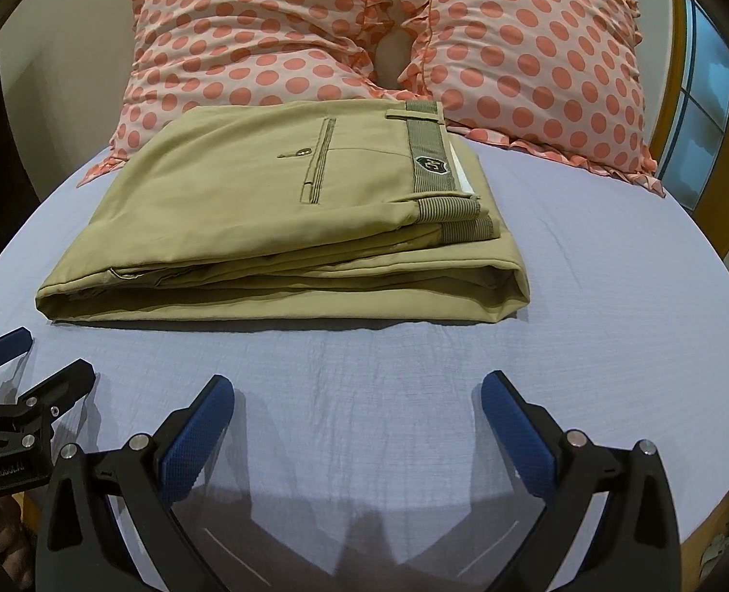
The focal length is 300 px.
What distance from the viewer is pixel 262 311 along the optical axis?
0.135 metres

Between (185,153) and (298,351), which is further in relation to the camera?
(185,153)

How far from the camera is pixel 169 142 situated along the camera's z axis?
0.211 m

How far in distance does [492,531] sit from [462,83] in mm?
390

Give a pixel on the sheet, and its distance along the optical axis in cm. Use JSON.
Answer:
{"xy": [601, 293], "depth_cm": 14.6}

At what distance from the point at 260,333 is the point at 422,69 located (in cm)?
38.0

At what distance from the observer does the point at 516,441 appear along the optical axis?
7.7 centimetres

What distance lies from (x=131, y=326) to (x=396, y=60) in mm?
526

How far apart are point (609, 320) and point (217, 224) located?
0.767 ft

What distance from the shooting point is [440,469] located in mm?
93

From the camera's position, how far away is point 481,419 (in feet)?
0.343

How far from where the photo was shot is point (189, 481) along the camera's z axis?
0.062 m

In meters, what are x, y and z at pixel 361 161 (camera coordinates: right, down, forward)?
(-0.002, -0.089, 0.183)

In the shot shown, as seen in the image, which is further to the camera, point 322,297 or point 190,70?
point 190,70

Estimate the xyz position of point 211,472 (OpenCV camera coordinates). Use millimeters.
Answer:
(-58, 68, 89)

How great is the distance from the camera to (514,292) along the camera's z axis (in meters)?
0.133

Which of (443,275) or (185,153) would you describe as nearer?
(443,275)

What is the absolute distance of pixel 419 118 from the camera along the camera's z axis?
0.235 metres
